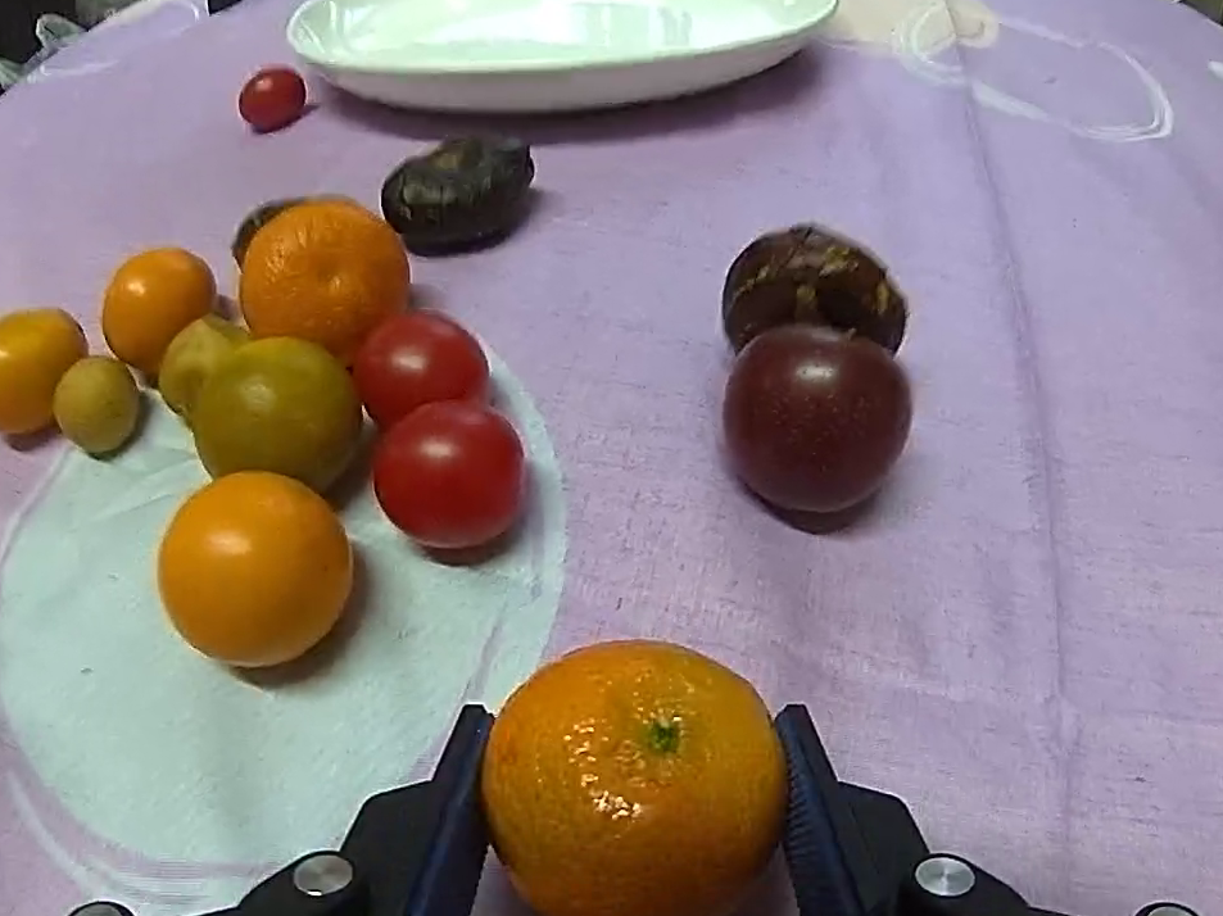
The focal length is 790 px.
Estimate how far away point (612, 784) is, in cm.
9.3
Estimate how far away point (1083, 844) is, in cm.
12.0
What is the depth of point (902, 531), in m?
0.164
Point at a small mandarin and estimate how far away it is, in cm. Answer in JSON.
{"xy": [634, 789], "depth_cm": 9.2}
